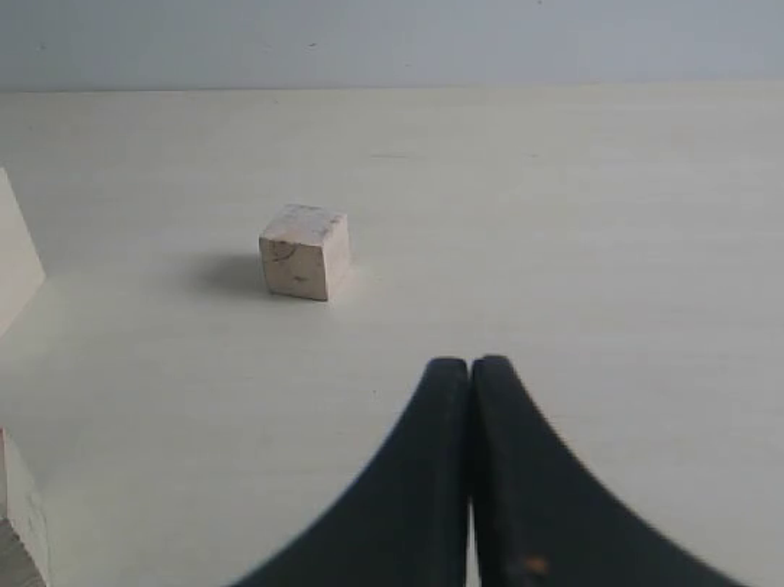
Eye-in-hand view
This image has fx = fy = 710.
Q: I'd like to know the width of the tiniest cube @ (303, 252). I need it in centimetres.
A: Approximately 5.4 centimetres.
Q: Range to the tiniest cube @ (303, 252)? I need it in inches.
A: The depth is 15.7 inches.
